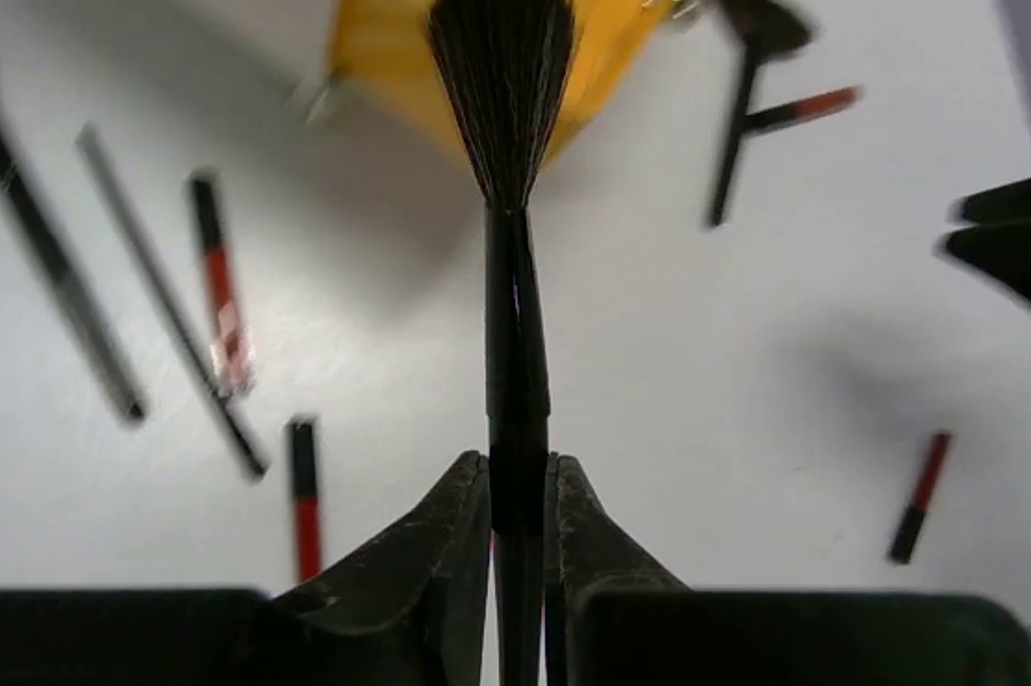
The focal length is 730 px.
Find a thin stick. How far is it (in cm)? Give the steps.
Pixel: (88, 141)
Endpoints: (81, 131), (259, 477)
Span in pixels = √((259 − 81)² + (477 − 131)²) = 389 px
Real span ≈ 17.5 cm
Distance = focal length × real span / span in pixels = 730 × 17.5 / 389 = 32.8 cm
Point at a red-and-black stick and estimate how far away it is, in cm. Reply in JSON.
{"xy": [920, 501], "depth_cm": 49.2}
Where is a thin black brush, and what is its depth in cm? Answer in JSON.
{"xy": [499, 30], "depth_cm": 11.2}
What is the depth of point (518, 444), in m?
0.134
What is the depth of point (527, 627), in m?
0.142
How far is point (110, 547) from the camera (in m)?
0.307
